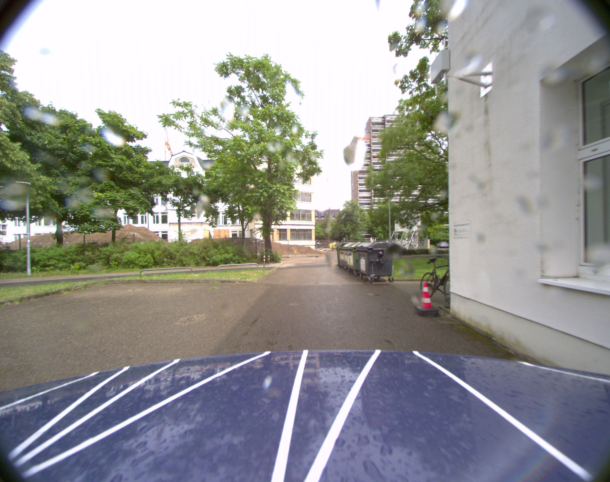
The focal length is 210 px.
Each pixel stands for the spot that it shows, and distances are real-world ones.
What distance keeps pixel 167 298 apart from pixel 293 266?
30.1 feet

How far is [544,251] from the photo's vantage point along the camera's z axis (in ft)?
7.74

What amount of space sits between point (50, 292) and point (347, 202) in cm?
5340

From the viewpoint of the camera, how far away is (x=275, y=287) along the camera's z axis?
25.2 ft

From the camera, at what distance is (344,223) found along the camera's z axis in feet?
183

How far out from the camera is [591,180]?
7.38 feet

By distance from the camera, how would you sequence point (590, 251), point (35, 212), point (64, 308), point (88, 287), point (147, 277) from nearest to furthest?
point (590, 251)
point (64, 308)
point (88, 287)
point (147, 277)
point (35, 212)

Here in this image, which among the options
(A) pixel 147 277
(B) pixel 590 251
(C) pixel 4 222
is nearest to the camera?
(B) pixel 590 251

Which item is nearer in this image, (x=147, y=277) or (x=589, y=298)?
(x=589, y=298)

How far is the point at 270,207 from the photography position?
13.7 m

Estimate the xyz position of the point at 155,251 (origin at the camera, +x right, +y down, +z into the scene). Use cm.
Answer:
(-938, 51, 1331)

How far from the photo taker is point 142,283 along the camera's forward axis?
8.01m

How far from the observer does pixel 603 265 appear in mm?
2417

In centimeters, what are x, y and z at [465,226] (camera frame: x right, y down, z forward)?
(264, -27, 355)

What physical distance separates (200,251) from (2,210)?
37.5 ft

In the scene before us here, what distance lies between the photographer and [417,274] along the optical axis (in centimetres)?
1050

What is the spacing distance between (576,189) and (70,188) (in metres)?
21.1

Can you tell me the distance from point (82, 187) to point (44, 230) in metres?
56.9

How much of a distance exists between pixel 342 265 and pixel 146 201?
43.6 ft

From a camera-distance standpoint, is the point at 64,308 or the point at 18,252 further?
the point at 18,252

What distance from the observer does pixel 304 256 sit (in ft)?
85.0

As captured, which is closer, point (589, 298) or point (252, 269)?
point (589, 298)

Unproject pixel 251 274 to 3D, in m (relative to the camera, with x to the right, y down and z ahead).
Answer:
(-2.73, 1.53, 10.71)
